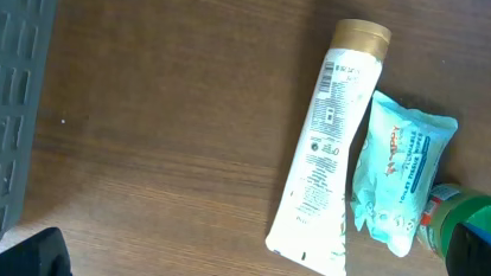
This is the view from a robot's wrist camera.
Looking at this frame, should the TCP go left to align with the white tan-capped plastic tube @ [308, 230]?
no
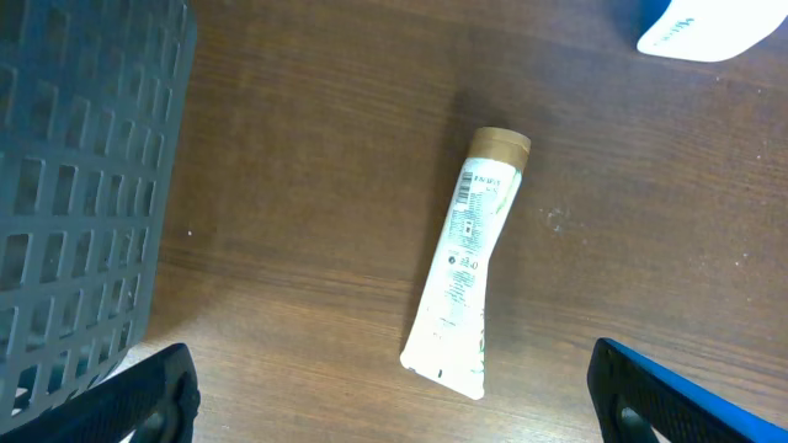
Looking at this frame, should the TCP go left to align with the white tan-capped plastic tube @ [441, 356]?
no
